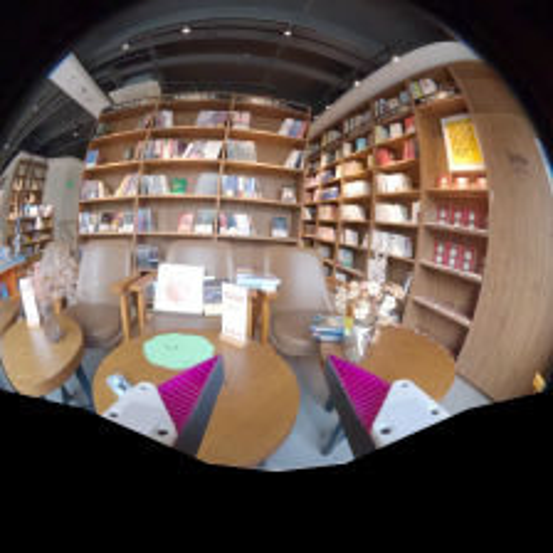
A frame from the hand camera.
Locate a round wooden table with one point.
[243, 408]

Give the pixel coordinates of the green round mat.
[178, 351]

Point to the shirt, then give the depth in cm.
not visible

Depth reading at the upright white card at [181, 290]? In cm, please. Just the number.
118

